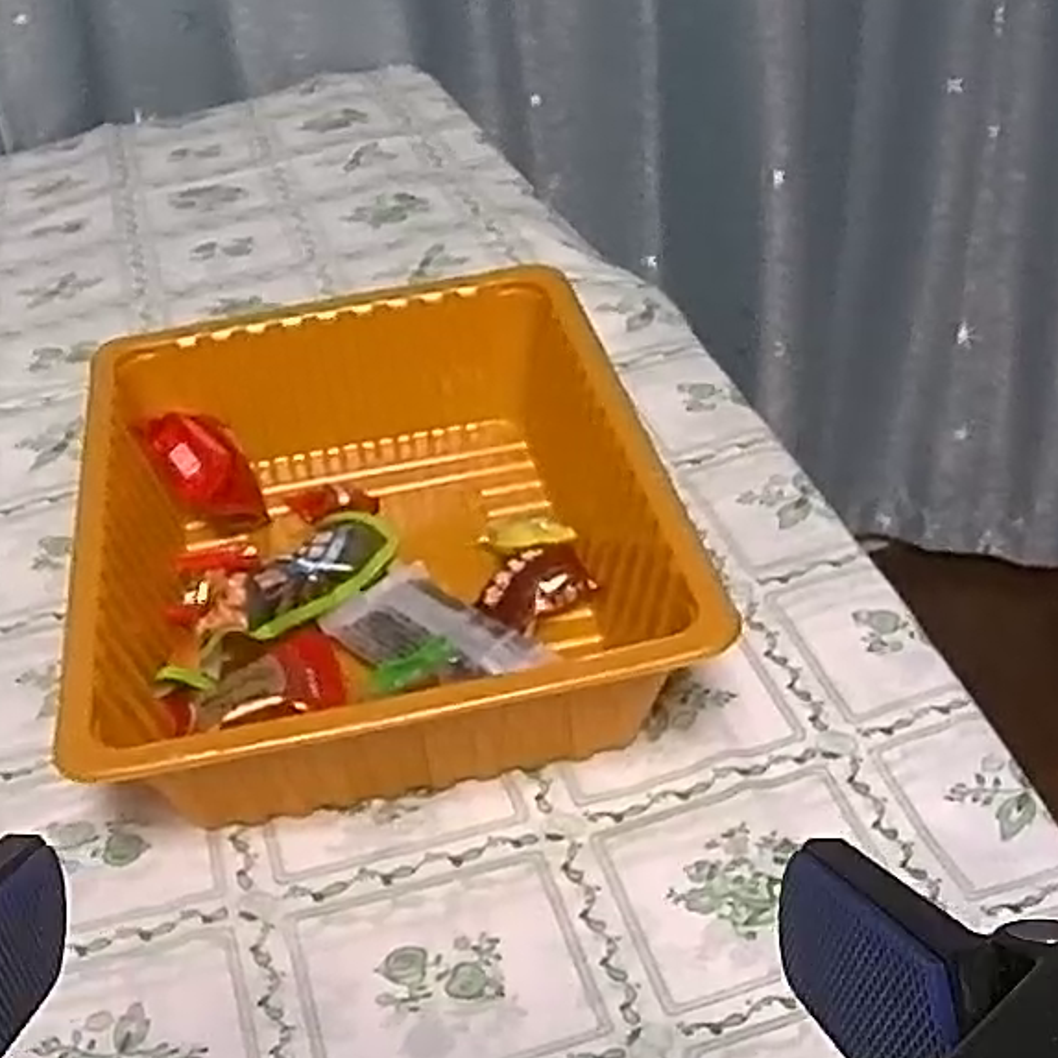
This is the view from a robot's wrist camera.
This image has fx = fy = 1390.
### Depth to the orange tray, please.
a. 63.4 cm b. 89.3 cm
a.

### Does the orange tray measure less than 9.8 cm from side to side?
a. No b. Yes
a.

